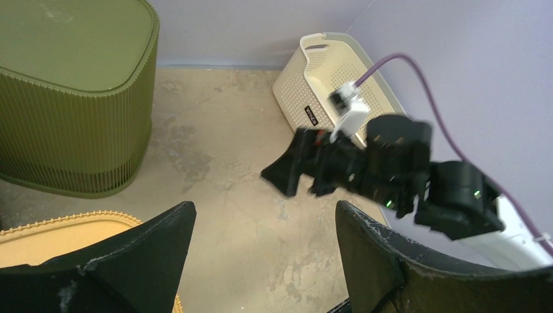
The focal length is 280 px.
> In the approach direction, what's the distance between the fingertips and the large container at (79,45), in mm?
About 236 mm.
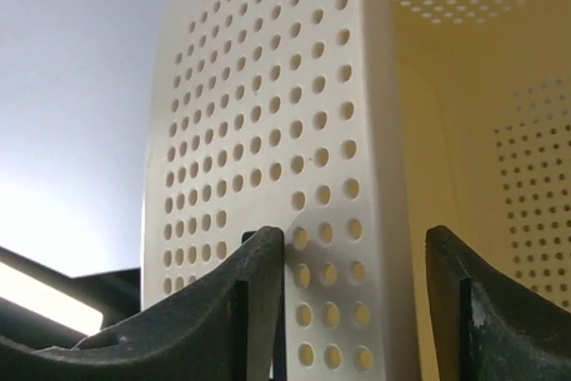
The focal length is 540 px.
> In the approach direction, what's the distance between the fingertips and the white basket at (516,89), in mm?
About 155 mm.
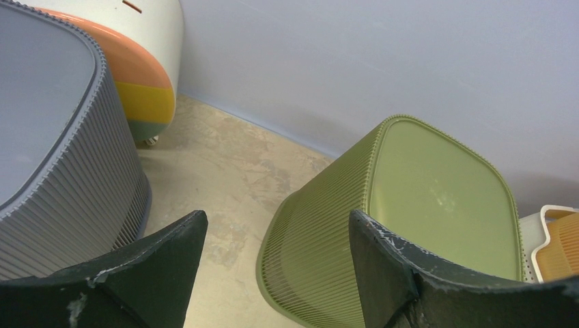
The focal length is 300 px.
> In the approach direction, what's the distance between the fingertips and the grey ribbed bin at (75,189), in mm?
About 59 mm.
